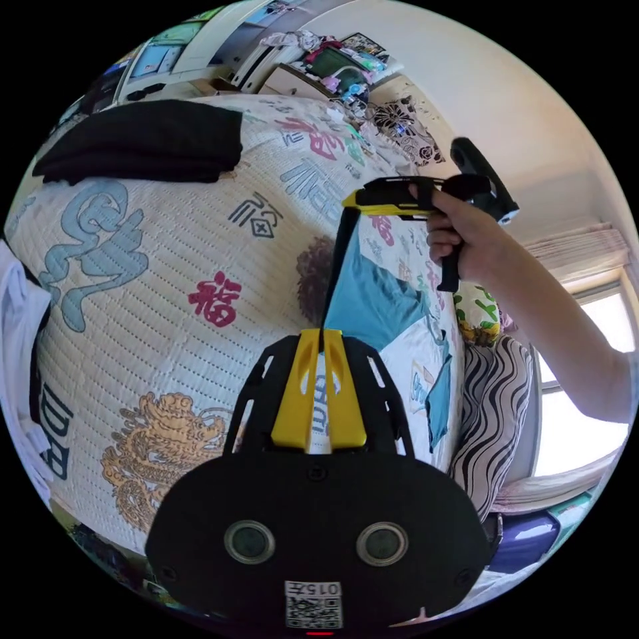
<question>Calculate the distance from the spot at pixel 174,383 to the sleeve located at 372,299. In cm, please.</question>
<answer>27.9 cm</answer>
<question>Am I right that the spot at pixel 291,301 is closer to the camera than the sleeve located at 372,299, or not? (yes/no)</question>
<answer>Yes</answer>
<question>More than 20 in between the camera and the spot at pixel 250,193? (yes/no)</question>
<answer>No</answer>
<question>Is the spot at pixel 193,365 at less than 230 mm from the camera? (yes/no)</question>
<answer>Yes</answer>
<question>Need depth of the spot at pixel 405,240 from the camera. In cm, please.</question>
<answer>48.7 cm</answer>
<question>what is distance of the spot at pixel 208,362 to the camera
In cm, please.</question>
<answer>13.8 cm</answer>
